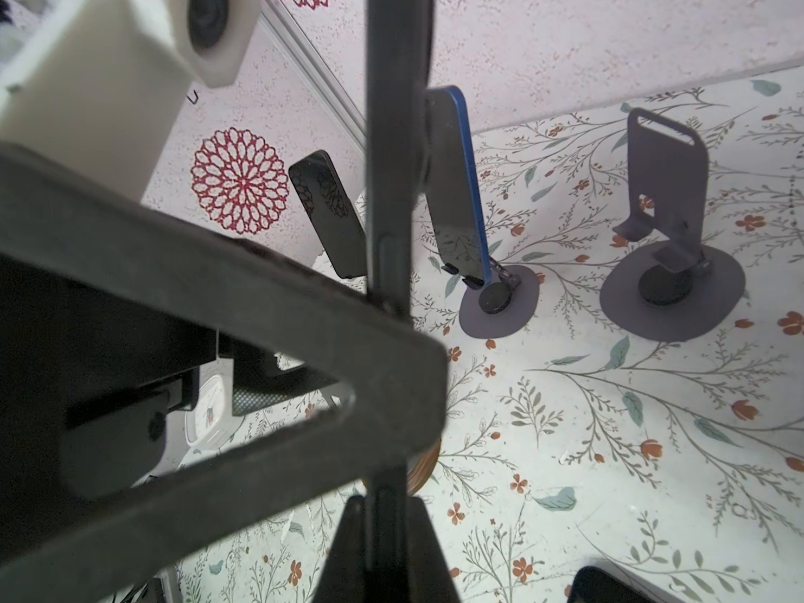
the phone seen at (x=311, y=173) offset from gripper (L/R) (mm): left 89
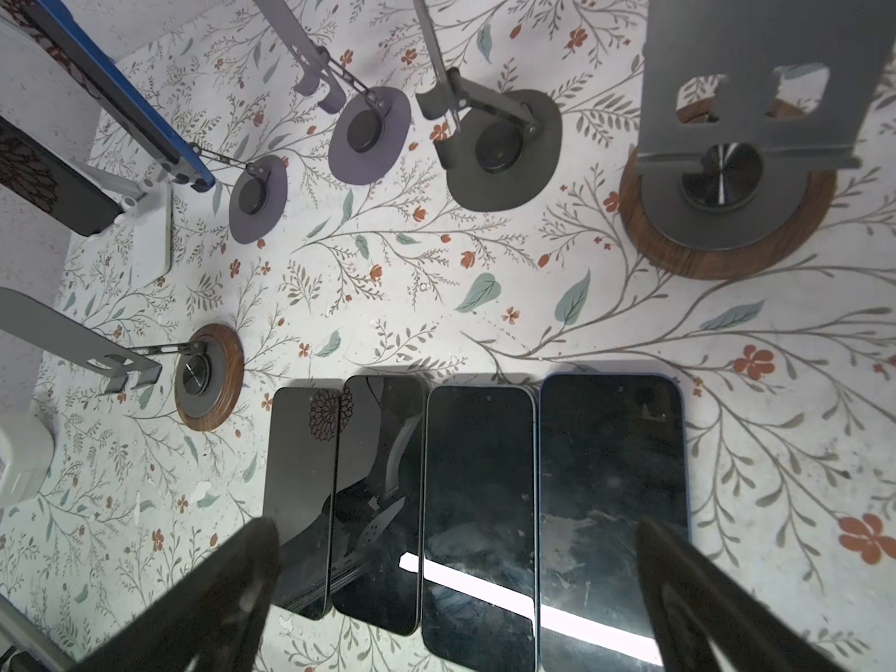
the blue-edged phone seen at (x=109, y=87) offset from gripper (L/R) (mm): left 235
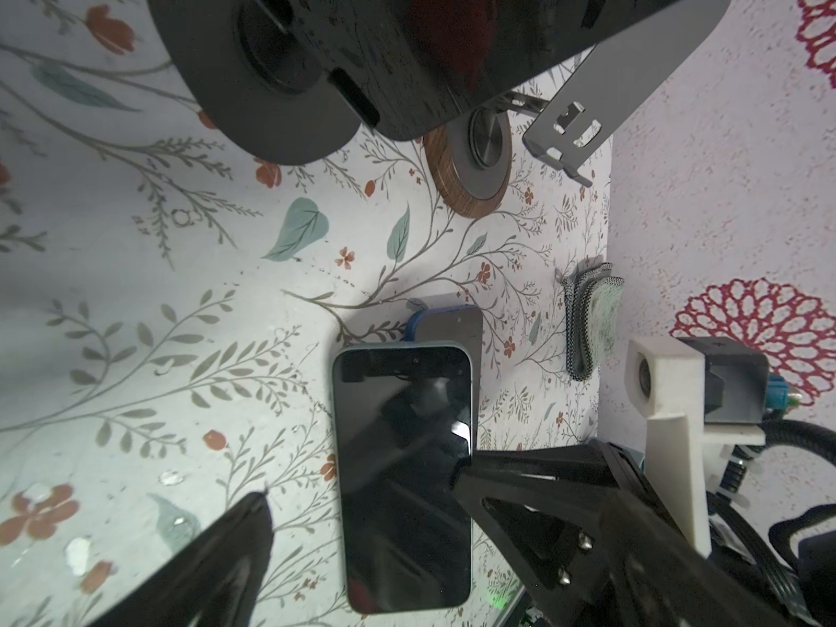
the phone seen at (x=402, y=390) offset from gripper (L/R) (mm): left 22
